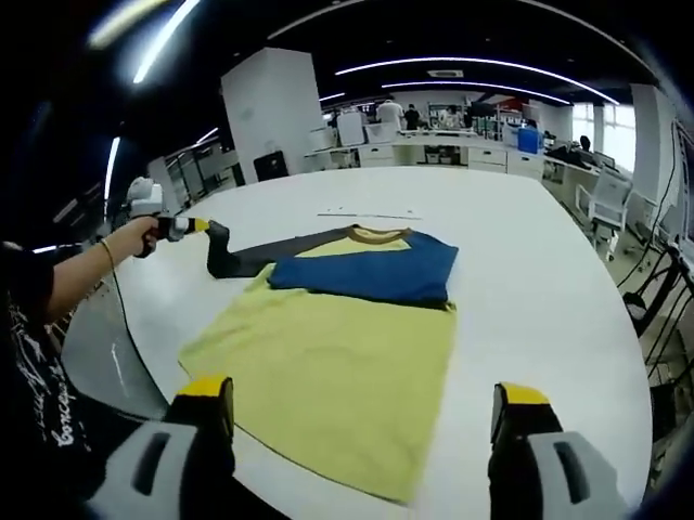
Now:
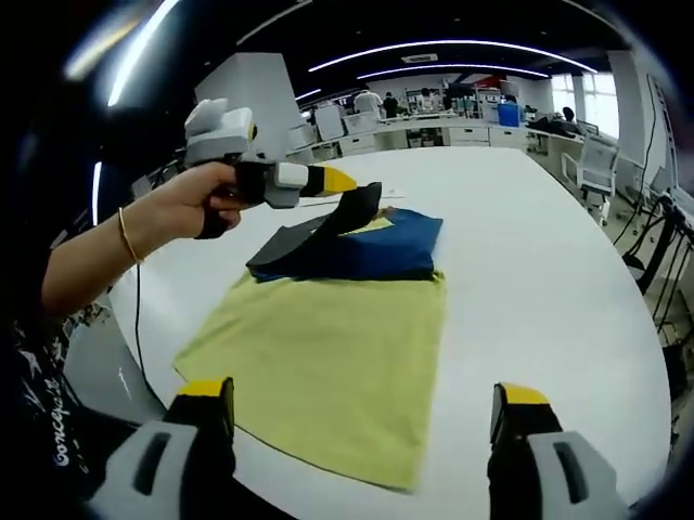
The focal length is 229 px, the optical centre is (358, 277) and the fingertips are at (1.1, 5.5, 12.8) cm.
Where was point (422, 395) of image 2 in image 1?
[426, 419]
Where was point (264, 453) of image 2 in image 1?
[263, 454]
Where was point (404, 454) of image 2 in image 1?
[405, 470]
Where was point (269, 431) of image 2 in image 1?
[270, 435]
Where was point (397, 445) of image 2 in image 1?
[397, 462]
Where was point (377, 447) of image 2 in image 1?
[378, 462]
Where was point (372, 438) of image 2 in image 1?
[375, 453]
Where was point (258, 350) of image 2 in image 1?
[266, 356]
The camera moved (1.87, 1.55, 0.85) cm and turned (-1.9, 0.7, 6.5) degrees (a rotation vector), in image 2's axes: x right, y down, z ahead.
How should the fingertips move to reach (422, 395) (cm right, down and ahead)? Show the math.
Same point in image 1: (426, 419)
Lens distortion: too large to triangulate
Depth ≈ 17.3 cm
Right of the camera ≈ 5.5 cm
Down from the camera ≈ 10.3 cm
From the fingertips = (right, down, depth) - fingertips = (5.5, 10.3, 17.3) - (1.1, 5.5, 12.8) = (4.4, 4.8, 4.5) cm
Would the fingertips close on that exact spot? no
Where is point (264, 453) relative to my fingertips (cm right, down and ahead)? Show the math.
Same point in image 1: (263, 454)
Lens distortion: too large to triangulate
Depth ≈ 15.3 cm
Right of the camera ≈ -8.8 cm
Down from the camera ≈ 16.5 cm
From the fingertips = (right, down, depth) - fingertips = (-8.8, 16.5, 15.3) - (1.1, 5.5, 12.8) = (-9.9, 11.0, 2.5) cm
Would the fingertips close on that exact spot? no
